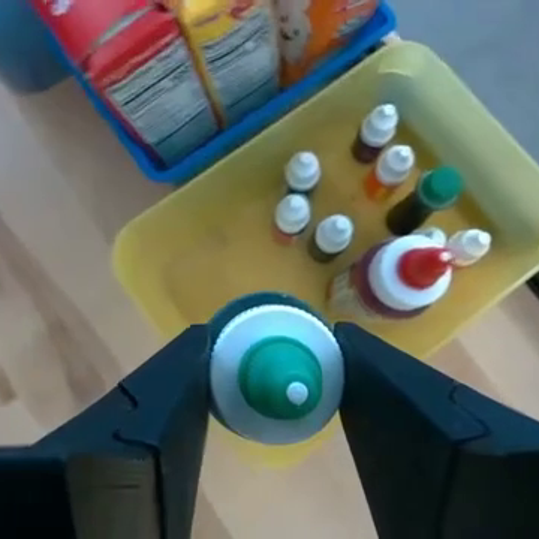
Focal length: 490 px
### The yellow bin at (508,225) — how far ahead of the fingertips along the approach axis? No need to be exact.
15 centimeters.

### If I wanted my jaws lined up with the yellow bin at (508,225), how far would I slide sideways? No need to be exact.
13 centimeters to the right.

